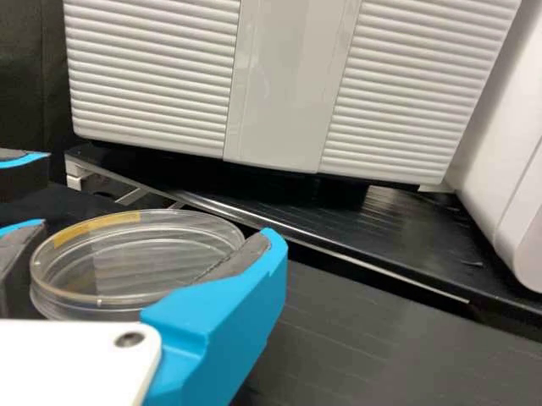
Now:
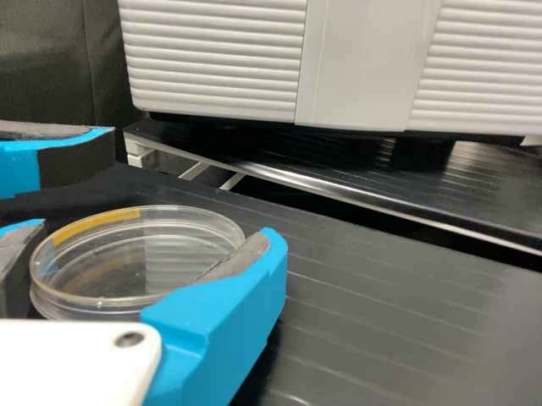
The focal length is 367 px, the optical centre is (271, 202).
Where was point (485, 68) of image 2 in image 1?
[382, 126]
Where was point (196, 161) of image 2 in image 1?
[134, 188]
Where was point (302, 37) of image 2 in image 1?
[230, 87]
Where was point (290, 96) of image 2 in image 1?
[219, 134]
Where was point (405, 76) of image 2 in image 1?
[317, 127]
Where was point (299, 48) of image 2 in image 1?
[227, 95]
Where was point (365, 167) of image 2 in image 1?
[287, 201]
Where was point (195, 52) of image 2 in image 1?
[133, 89]
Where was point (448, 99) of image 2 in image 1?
[353, 149]
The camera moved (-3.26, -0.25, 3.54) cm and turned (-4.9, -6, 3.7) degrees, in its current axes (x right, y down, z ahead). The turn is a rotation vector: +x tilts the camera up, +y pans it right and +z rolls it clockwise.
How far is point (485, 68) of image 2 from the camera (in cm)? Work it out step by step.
Match in image 1: (382, 126)
Lens distortion: small
With the camera's turn undone = (382, 126) rotated by (4.9, 6, -3.7) degrees = (422, 80)
Disparity in x = 422 - 485 = -63 px
Pixels from centre = 422 - 271 = 151 px
Depth = (focal length × move right - pixels from centre × move ahead) / disparity = (367 × (-3.26) - 151 × 3.54) / (-63) = (-1196.42 - 534.54) / (-63) = -1730.96 / (-63) = 27.5 cm
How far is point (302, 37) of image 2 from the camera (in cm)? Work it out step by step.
Match in image 1: (230, 87)
Lens distortion: small
With the camera's turn undone = (230, 87) rotated by (4.9, 6, -3.7) degrees = (259, 54)
Disparity in x = 259 - 302 = -43 px
Pixels from centre = 259 - 271 = -12 px
Depth = (focal length × move right - pixels from centre × move ahead) / disparity = (367 × (-3.26) - (-12) × 3.54) / (-43) = (-1196.42 - (-42.48)) / (-43) = -1153.94 / (-43) = 26.8 cm
